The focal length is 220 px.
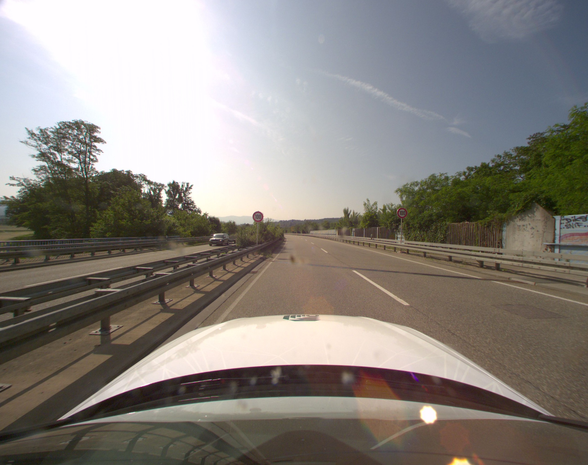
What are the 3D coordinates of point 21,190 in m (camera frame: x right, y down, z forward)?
(-74.01, -10.81, 58.81)

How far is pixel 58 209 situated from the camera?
44.6 metres

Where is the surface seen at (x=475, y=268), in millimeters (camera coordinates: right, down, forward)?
(7050, 1462, 8731)

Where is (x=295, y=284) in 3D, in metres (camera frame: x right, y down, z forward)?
(-0.08, 1.57, 6.52)

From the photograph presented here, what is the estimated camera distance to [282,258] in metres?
13.6

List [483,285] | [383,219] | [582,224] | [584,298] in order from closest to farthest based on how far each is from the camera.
[584,298] < [483,285] < [582,224] < [383,219]

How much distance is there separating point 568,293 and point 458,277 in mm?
2424

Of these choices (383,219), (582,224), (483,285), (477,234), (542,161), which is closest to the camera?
(483,285)

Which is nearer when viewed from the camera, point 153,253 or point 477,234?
point 477,234

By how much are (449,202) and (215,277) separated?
1586 cm

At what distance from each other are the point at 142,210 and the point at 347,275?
2598 cm

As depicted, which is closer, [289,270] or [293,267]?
[289,270]

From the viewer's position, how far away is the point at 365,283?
6.64 metres

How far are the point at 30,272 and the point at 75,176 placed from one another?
2144 inches

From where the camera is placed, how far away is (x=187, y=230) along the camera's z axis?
35.6 meters

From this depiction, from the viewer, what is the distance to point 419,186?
1909cm

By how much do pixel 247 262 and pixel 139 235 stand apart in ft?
61.0

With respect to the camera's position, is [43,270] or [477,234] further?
[477,234]

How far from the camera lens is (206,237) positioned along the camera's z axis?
3413 centimetres

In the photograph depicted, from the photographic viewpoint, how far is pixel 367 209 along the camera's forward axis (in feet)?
104

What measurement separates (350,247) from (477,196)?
1053 cm

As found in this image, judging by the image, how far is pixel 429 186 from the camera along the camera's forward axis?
726 inches

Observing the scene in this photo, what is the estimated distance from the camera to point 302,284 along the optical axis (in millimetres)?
6493
